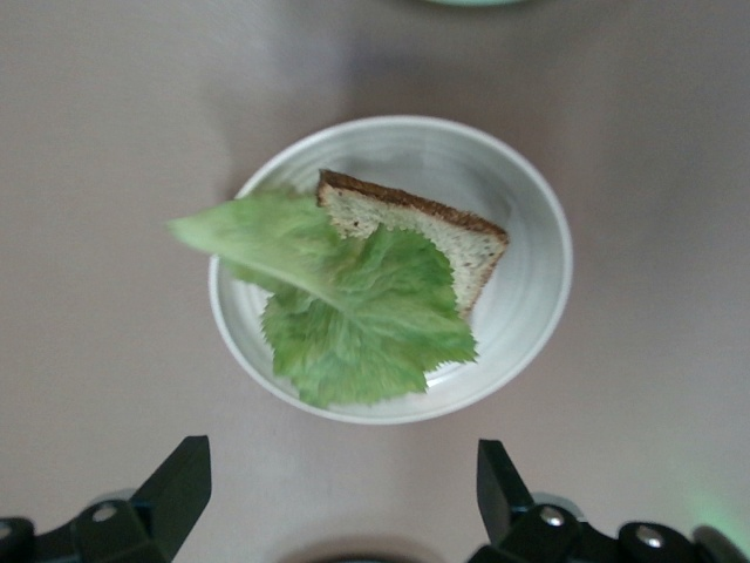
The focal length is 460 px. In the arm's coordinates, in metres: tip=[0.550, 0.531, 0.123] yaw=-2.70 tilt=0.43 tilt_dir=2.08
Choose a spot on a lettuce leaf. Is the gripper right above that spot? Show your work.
Lettuce leaf: pixel (360, 317)
Spot straight below the gripper: (350, 326)
Offset right in the image ≈ 0.005 m
Offset up in the image ≈ 0.006 m
Image right, in the arm's axes = (cos(yaw), sin(yaw)) = (cos(-2.70), sin(-2.70)) = (-0.904, -0.427)
Image up, in the arm's axes = (-sin(yaw), cos(yaw)) = (0.427, -0.904)
Move = offset right × image right + offset up × image up = 0.005 × (-0.904, -0.427) + 0.006 × (0.427, -0.904) = (-0.002, -0.008) m
New position = tip + move = (0.550, 0.531) + (-0.002, -0.008) = (0.548, 0.523) m
Length of the move = √((-0.002)² + (-0.008)²) = 0.008 m
Lined up (within 0.02 m)? 0.008 < 0.02, so yes
